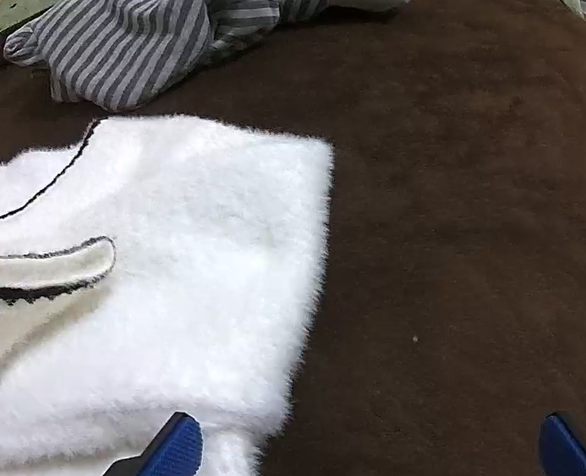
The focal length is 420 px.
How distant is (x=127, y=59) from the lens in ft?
1.214

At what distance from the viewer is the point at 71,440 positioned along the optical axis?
0.445 ft

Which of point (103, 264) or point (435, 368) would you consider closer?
point (435, 368)

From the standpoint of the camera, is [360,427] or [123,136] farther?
[123,136]

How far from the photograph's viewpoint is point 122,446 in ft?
0.439

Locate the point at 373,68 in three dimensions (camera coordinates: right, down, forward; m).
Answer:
(0.066, -0.152, 0.349)

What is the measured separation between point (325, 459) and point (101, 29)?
1.472 ft

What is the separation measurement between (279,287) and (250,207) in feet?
0.168

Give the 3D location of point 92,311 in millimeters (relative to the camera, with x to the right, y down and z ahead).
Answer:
(-92, 30, 173)

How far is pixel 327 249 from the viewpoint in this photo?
21.1cm

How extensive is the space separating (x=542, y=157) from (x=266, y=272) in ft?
0.641

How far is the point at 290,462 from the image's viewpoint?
140 millimetres

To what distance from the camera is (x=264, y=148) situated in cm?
23.0

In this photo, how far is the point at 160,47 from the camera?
363 millimetres

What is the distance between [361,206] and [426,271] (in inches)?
2.23

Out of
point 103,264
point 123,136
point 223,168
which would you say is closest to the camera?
point 103,264

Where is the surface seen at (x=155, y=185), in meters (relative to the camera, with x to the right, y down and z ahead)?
(-0.079, -0.031, 0.231)

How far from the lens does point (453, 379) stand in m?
0.152

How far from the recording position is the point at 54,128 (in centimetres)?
38.5

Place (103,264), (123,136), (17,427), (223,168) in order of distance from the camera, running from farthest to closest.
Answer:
1. (123,136)
2. (223,168)
3. (103,264)
4. (17,427)

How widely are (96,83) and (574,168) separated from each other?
0.416 metres

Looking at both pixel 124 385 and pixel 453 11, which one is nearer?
pixel 124 385

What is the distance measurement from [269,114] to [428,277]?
7.49 inches
